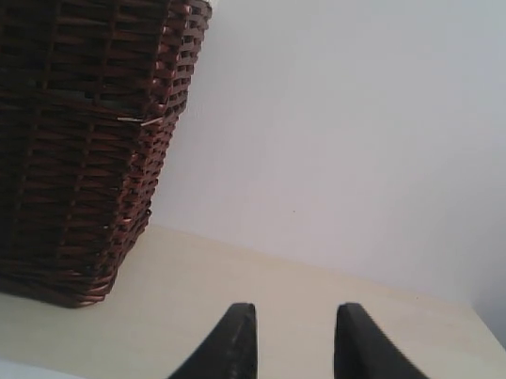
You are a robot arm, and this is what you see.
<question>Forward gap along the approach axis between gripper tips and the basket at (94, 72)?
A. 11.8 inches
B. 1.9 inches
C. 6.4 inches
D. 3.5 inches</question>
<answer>A</answer>
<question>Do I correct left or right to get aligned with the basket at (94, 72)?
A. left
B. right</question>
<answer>A</answer>
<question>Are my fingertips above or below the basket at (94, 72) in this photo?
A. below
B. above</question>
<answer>A</answer>
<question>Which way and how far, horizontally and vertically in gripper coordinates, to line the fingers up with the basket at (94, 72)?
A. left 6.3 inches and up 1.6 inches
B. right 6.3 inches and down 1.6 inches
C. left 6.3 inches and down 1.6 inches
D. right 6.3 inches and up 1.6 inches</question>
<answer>A</answer>
